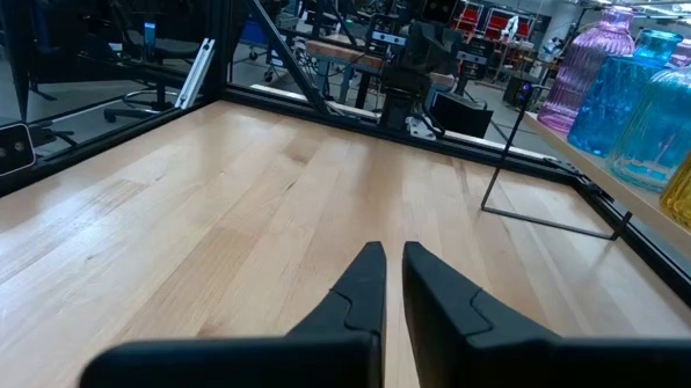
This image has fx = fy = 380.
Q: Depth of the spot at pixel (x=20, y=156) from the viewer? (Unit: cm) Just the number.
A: 37.1
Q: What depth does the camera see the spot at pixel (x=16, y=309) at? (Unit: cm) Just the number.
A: 24.8
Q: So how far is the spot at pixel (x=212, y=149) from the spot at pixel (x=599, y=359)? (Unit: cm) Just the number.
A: 55.0
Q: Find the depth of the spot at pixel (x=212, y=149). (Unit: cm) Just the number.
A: 53.5
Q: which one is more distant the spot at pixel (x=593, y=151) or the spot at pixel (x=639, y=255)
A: spot at pixel (x=639, y=255)
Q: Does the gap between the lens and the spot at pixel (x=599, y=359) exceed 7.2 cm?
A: no
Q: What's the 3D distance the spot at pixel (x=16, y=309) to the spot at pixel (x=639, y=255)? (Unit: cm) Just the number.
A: 67.9
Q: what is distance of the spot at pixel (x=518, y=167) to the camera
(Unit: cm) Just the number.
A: 72.8
